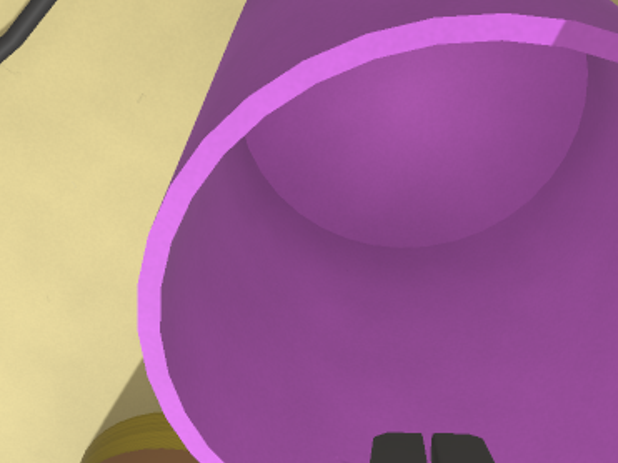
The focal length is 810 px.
Hey, which is nearer the camera, the mug at [462, 235] or the point at [617, 435]? Answer in JSON. -> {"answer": "point at [617, 435]"}
Is the point at [407, 54] nearer than 3in to the camera or not? Answer in JSON. -> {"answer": false}
What distance separates the point at [427, 214] from the camera (inches)? Answer in JSON. -> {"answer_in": 8.0}
i need the depth for the point at [9, 37]
(Unit: inches) Answer in JSON. -> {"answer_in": 7.3}
How far is the point at [322, 293] from where the picture was taken (inches)? Answer in JSON. -> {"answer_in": 7.1}
From the camera, how far is the point at [180, 308] (inches)? Answer in JSON. -> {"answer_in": 4.8}
